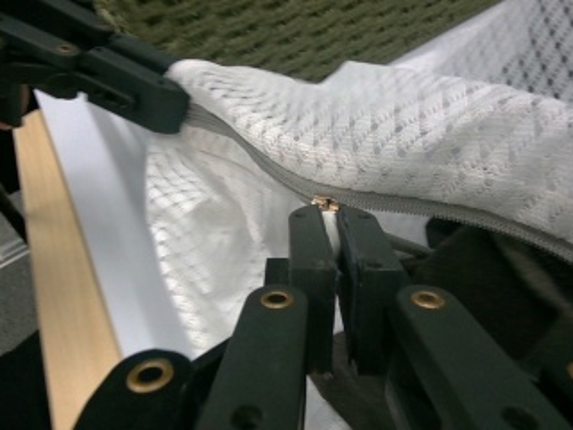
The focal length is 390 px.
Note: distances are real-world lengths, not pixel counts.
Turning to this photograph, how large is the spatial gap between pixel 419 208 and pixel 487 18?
0.284 m

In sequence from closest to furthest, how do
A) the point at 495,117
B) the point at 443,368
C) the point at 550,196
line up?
the point at 443,368 < the point at 550,196 < the point at 495,117

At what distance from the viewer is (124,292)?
23.1 centimetres

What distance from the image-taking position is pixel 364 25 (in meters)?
0.279

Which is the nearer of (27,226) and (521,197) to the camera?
(521,197)

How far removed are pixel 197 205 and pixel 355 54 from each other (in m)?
0.190

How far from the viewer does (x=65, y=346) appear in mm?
228

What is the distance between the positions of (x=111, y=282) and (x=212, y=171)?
0.368 ft

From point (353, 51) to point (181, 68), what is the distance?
0.166 m

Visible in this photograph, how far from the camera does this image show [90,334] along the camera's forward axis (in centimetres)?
22.7

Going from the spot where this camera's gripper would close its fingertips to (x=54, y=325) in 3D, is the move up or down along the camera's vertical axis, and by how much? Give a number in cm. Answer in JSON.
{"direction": "down", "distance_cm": 6.1}

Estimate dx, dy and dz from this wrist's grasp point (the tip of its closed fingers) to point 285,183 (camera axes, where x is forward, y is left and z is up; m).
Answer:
(0.028, 0.012, 0.018)

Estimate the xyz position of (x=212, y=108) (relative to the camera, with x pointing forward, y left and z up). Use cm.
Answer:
(15.6, 2.9, 4.3)

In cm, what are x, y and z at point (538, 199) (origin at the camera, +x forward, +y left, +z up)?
(10.2, -6.7, 0.4)

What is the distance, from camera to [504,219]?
0.357ft

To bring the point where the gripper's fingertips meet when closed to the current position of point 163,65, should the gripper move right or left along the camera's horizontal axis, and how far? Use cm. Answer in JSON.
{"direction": "left", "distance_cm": 6.4}

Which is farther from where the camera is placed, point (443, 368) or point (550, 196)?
point (550, 196)

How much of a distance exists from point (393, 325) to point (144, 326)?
0.577 ft

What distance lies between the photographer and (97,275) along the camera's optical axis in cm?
24.7

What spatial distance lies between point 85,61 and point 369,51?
0.211 metres

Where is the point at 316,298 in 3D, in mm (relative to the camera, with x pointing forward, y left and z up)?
(78, -6, -17)

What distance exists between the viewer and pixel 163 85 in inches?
6.26

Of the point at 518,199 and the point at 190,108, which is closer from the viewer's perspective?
the point at 518,199

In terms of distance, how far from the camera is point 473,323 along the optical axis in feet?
0.205

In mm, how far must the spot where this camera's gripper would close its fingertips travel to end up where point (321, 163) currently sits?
26

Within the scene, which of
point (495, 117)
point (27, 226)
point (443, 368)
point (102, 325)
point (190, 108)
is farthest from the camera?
point (27, 226)

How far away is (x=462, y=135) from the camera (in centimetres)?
12.6
